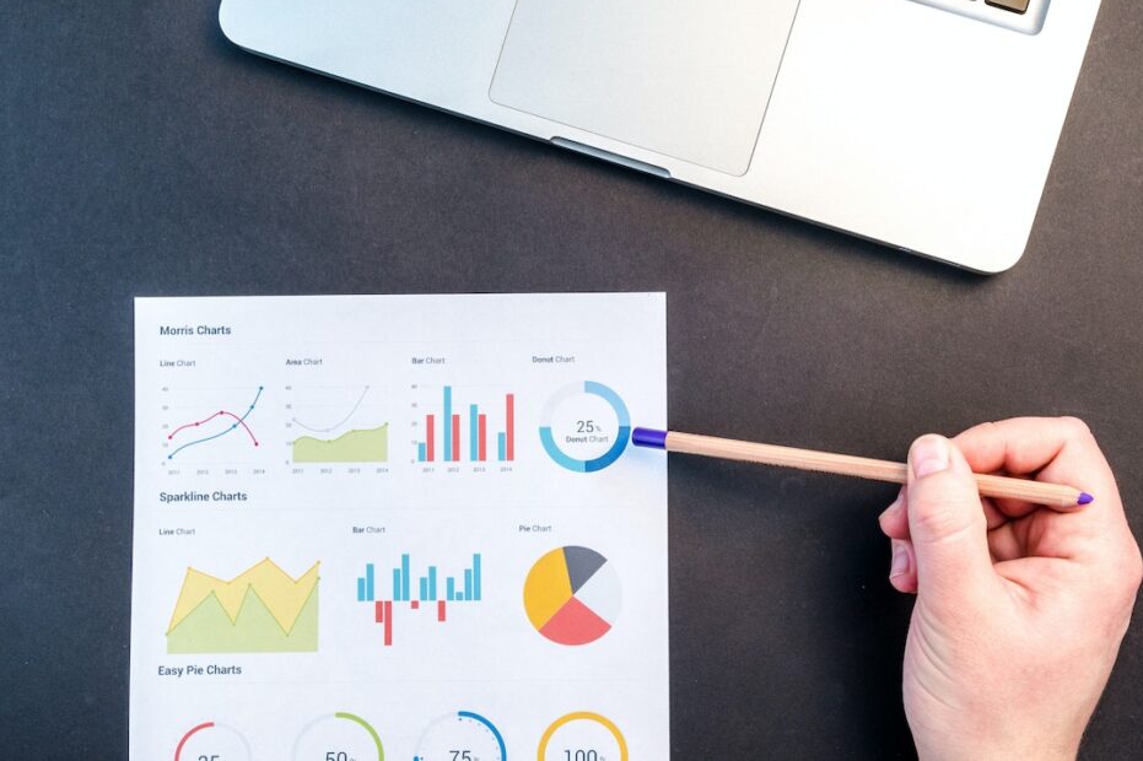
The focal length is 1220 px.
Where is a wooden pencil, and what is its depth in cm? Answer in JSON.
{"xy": [850, 464], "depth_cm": 46.4}
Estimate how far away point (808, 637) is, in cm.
50.1
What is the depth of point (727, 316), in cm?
50.2
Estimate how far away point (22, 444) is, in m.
0.509
